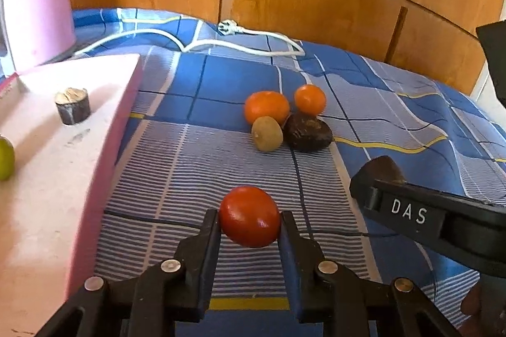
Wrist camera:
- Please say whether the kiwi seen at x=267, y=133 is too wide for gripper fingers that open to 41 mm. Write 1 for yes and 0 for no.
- 0
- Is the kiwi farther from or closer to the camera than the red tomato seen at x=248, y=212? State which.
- Farther.
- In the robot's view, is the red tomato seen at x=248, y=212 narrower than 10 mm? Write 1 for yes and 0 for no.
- 0
